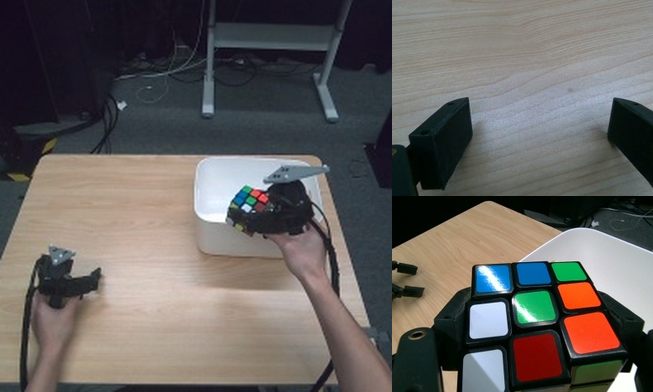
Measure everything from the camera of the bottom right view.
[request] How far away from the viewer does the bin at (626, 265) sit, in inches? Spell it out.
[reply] ten inches
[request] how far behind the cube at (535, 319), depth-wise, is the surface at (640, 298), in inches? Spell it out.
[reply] seven inches
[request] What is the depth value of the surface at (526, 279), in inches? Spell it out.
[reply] four inches
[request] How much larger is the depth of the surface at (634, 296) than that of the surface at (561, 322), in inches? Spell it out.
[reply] seven inches
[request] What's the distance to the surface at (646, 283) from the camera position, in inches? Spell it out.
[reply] nine inches
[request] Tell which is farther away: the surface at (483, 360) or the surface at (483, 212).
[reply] the surface at (483, 212)
